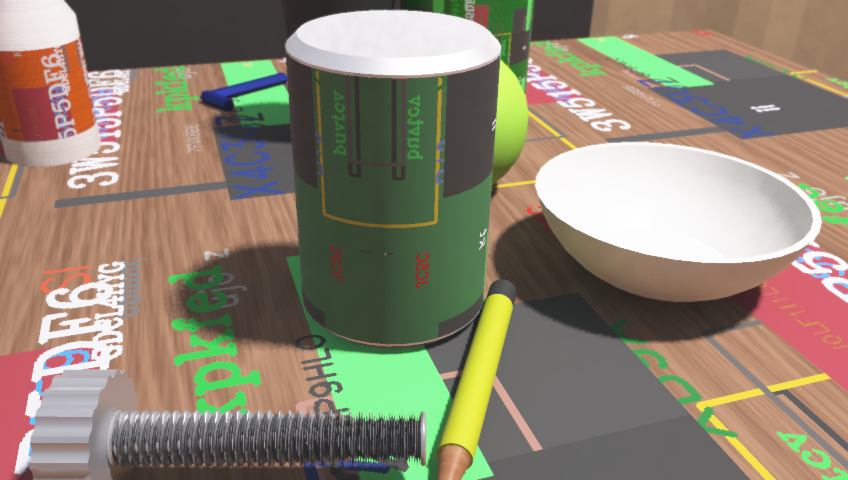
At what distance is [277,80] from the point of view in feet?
1.816

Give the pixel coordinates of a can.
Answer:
(393, 171)

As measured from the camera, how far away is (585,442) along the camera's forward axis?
0.244m

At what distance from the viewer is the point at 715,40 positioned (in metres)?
0.701

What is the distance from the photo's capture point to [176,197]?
0.393m

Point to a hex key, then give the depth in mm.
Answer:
(239, 90), 532 mm

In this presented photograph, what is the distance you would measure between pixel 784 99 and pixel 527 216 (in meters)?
0.286

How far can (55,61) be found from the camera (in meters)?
0.404

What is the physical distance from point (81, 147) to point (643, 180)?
30.9 cm

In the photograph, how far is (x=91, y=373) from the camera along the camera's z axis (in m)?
0.214

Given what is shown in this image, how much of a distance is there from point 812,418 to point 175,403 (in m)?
0.215

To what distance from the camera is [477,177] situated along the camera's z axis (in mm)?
263

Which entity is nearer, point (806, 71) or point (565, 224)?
point (565, 224)

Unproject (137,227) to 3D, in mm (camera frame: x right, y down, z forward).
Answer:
(-137, -6, 364)

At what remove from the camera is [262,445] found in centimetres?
21.0

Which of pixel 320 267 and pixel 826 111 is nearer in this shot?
pixel 320 267

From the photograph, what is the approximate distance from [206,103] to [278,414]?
354 mm

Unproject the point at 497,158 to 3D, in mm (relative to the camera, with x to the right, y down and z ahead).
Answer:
(36, -40, 370)

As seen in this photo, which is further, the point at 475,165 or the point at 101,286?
the point at 101,286
